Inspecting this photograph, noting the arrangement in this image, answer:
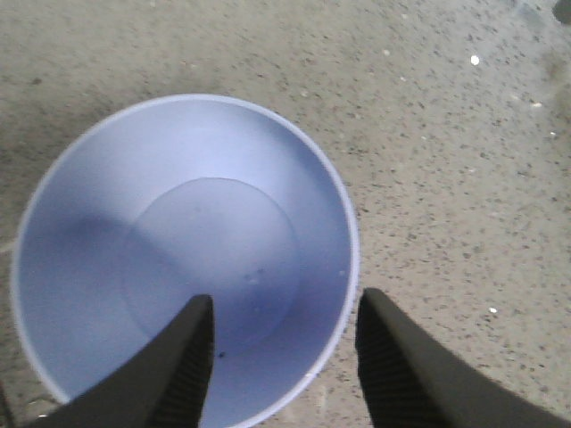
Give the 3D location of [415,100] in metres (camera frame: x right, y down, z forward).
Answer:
(0.082, -0.068, 0.285)

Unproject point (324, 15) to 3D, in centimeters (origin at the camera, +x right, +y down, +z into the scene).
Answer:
(2.4, -13.0, 30.2)

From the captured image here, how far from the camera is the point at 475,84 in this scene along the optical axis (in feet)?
0.94

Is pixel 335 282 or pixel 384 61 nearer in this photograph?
pixel 335 282

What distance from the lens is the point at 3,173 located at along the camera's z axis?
27.7cm

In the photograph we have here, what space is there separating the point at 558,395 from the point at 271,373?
16.4 cm

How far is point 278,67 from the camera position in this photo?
0.959 ft

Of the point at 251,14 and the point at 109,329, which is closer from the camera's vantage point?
the point at 109,329

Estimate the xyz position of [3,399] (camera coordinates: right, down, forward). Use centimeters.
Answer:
(-16.1, 11.0, 24.7)

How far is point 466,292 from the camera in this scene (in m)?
0.25

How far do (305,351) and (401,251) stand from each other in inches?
3.85

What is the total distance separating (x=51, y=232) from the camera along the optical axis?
21.6 cm

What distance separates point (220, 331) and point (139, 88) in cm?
16.7

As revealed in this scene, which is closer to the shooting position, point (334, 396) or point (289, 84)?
point (334, 396)

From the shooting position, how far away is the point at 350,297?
186 millimetres

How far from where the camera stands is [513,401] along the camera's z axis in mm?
67

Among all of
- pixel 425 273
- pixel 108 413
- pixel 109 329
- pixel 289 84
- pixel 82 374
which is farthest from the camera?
pixel 289 84

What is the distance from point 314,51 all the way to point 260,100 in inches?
1.99

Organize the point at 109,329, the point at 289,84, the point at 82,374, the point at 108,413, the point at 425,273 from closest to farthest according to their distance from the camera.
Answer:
the point at 108,413 → the point at 82,374 → the point at 109,329 → the point at 425,273 → the point at 289,84

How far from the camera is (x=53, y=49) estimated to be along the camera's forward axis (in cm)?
30.0

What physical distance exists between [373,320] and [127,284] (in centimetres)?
18.5

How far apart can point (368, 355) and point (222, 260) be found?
155 millimetres

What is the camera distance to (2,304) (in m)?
0.26
